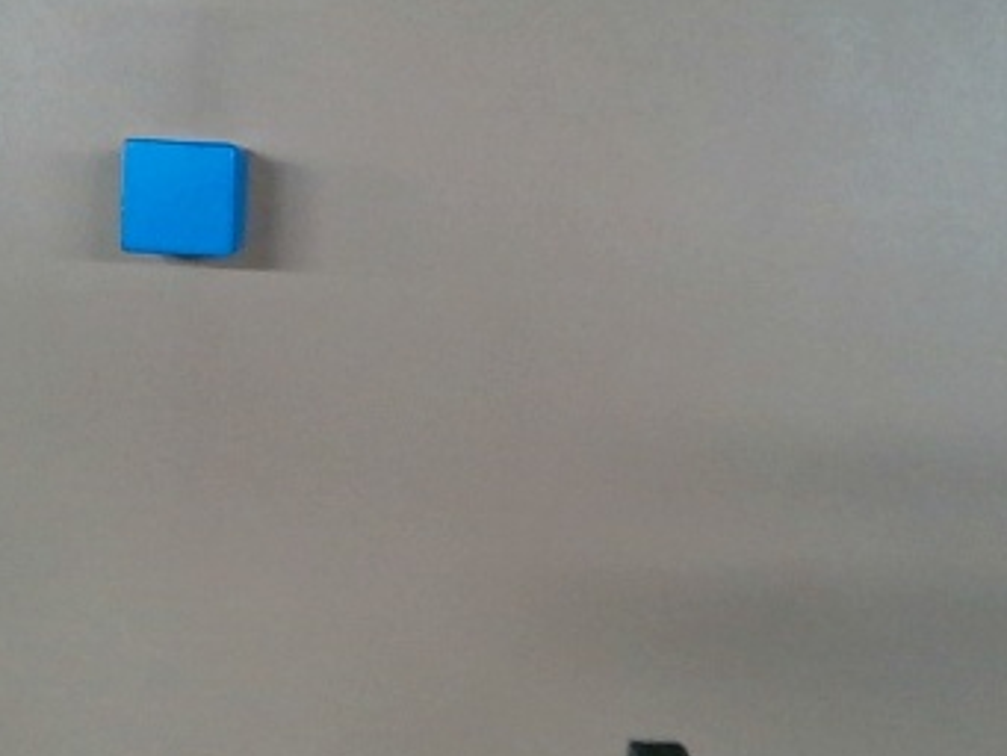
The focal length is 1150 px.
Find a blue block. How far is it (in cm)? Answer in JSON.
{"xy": [181, 187], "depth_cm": 49.0}
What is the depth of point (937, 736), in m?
0.57
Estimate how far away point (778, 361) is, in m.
0.54
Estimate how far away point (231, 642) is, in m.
0.57
